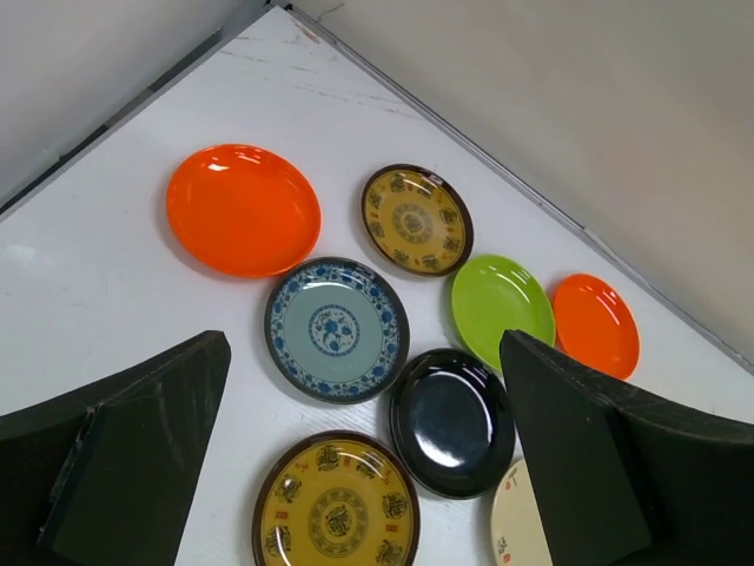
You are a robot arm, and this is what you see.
As far as I can tell, the orange plate @ (x=244, y=212) is 46.6 centimetres from the camera.
The span of the orange plate @ (x=244, y=212) from edge to edge is 14.9 centimetres.
The segment joining the black plate @ (x=451, y=419) and the orange plate @ (x=244, y=212) has a length of 30.1 centimetres.
The distance from the lime green plate @ (x=498, y=297) to the gold plate @ (x=336, y=504) is 30.3 centimetres.
Looking at the gold plate @ (x=336, y=504) and the lime green plate @ (x=498, y=297), the camera sits closer to the gold plate.
Relative to the camera, the black plate @ (x=451, y=419) sits at a depth of 48.1 centimetres.
